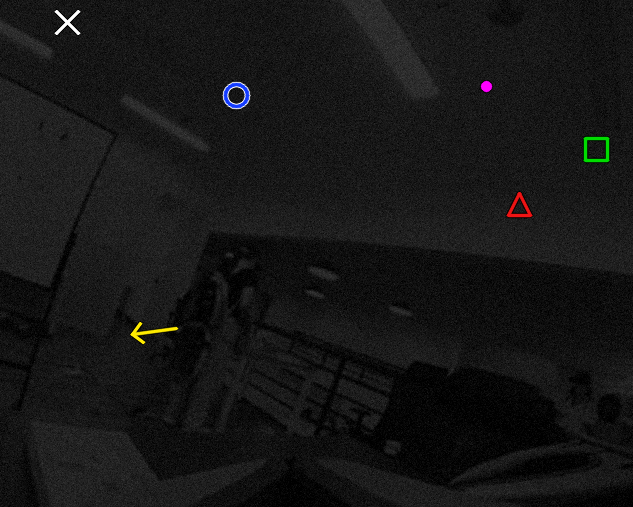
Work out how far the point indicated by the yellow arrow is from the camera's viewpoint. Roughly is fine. 4.9 meters
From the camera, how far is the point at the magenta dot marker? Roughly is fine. 2.9 meters
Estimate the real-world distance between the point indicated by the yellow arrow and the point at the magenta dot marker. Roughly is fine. 5.5 meters
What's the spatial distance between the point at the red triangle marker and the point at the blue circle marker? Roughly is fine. 3.6 meters
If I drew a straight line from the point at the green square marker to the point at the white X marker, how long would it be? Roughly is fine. 5.7 meters
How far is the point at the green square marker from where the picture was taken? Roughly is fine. 2.5 meters
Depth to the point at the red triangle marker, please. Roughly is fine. 2.8 meters
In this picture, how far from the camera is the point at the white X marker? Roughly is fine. 3.4 meters
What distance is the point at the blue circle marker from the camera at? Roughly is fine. 4.4 meters
